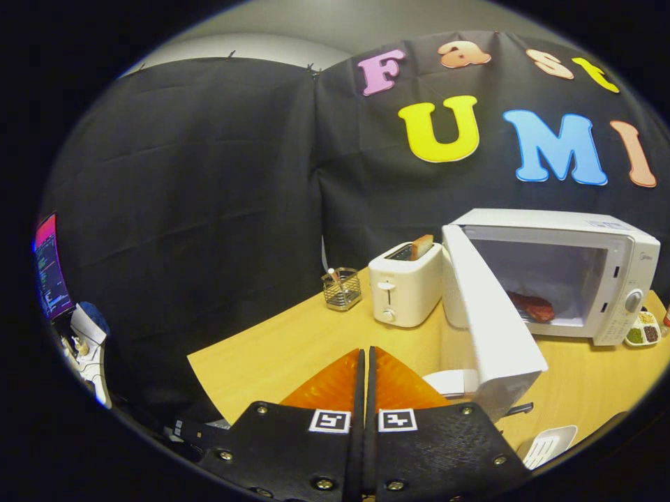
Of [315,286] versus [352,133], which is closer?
[352,133]

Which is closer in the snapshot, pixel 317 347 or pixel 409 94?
pixel 317 347

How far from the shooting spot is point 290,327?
21.06 inches

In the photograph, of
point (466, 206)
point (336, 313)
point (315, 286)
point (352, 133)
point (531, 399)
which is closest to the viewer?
point (531, 399)

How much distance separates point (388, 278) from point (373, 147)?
0.69m

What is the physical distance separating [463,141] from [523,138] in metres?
0.22

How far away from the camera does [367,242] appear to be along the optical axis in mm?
954

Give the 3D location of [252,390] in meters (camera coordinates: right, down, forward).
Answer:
(-0.161, 0.280, 0.320)

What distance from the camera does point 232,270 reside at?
2.630ft

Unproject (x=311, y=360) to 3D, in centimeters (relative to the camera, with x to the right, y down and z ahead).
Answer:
(-5.3, 23.9, 39.1)

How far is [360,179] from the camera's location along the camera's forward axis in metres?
0.91

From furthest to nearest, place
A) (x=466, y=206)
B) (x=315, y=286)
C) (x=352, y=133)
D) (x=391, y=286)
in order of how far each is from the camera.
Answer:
(x=315, y=286)
(x=352, y=133)
(x=466, y=206)
(x=391, y=286)

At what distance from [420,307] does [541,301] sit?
0.840 feet

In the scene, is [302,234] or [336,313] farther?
[302,234]

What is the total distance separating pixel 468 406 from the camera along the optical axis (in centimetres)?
5.6

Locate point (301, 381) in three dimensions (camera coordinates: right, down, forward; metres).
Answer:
(-0.069, 0.256, 0.336)

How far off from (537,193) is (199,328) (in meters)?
1.28

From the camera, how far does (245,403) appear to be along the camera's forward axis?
284 millimetres

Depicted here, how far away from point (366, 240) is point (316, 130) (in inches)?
26.05

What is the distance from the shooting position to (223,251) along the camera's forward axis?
77.4cm

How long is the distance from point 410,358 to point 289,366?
0.23m

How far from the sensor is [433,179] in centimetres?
72.3

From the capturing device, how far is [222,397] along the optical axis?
0.30m
